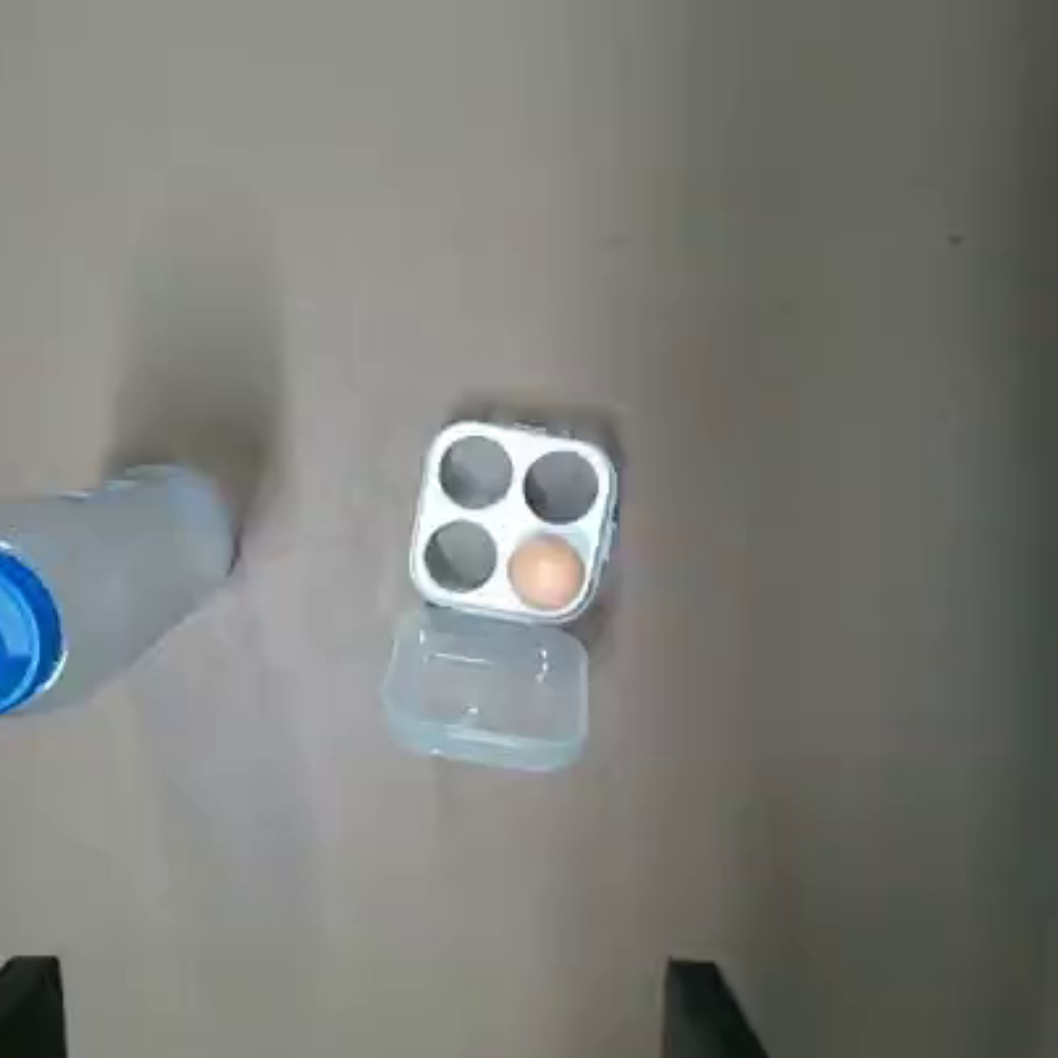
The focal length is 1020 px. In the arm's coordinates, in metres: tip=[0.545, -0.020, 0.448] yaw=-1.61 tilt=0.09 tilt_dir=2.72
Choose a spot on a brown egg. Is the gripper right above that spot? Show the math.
Brown egg: at (544, 571)
Going straight down, the gripper lands at: (449, 572)
Error right in the picture ~ 0.052 m
Error up in the picture ~ 0.005 m
Picture right, in the arm's axes = (cos(yaw), sin(yaw)) = (cos(-1.61), sin(-1.61)) = (-0.039, -0.999)
Picture up, in the arm's axes = (-sin(yaw), cos(yaw)) = (0.999, -0.039)
Move = error right * picture right + error up * picture up = 0.052 * (-0.039, -0.999) + 0.005 * (0.999, -0.039) = (0.003, -0.052) m
Target = tip + move = (0.545, -0.020) + (0.003, -0.052) = (0.548, -0.072) m
Distance to move = sqrt(0.003**2 + (-0.052)**2) = 0.052 m
Lined up (within 0.02 m)? 0.052 >= 0.02, so no
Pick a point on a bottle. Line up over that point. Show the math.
Bottle: at (32, 597)
Going straight down, the gripper lands at: (449, 572)
Error right in the picture ~ -0.145 m
Error up in the picture ~ 0.023 m, after correcting for the viewing angle (in raw pixels, the point is below the landing spot)
Picture right, in the arm's axes = (cos(yaw), sin(yaw)) = (cos(-1.61), sin(-1.61)) = (-0.039, -0.999)
Picture up, in the arm's axes = (-sin(yaw), cos(yaw)) = (0.999, -0.039)
Move = error right * picture right + error up * picture up = -0.145 * (-0.039, -0.999) + 0.023 * (0.999, -0.039) = (0.029, 0.144) m
Target = tip + move = (0.545, -0.020) + (0.029, 0.144) = (0.574, 0.124) m
Distance to move = sqrt(0.029**2 + 0.144**2) = 0.147 m
Lined up before the move (within 0.02 m)? 0.147 >= 0.02, so no
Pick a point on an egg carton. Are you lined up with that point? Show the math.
Egg carton: at (505, 486)
Going straight down, the gripper lands at: (449, 572)
Error right in the picture ~ 0.031 m
Error up in the picture ~ 0.048 m
Picture right, in the arm's axes = (cos(yaw), sin(yaw)) = (cos(-1.61), sin(-1.61)) = (-0.039, -0.999)
Picture up, in the arm's axes = (-sin(yaw), cos(yaw)) = (0.999, -0.039)
Move = error right * picture right + error up * picture up = 0.031 * (-0.039, -0.999) + 0.048 * (0.999, -0.039) = (0.047, -0.033) m
Target = tip + move = (0.545, -0.020) + (0.047, -0.033) = (0.592, -0.053) m
Distance to move = sqrt(0.047**2 + (-0.033)**2) = 0.057 m
Lined up (within 0.02 m)? 0.057 >= 0.02, so no
